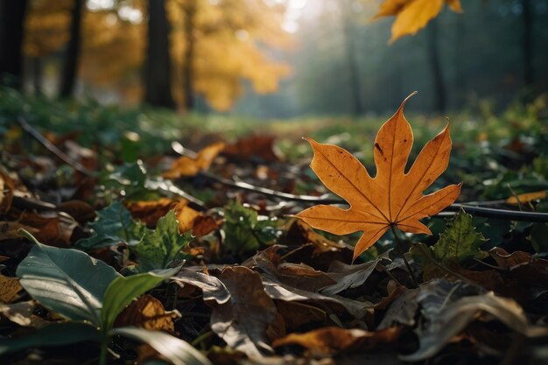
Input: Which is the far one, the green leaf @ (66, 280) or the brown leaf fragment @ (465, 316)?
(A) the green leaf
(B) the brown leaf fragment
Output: A
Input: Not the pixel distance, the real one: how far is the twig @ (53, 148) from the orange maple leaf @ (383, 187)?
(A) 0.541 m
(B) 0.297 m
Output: A
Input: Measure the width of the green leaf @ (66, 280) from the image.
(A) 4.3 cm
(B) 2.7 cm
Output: A
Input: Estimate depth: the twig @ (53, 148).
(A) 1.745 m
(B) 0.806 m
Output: B
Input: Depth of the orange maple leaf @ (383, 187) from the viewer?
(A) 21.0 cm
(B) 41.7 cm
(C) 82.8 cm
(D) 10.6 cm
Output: B
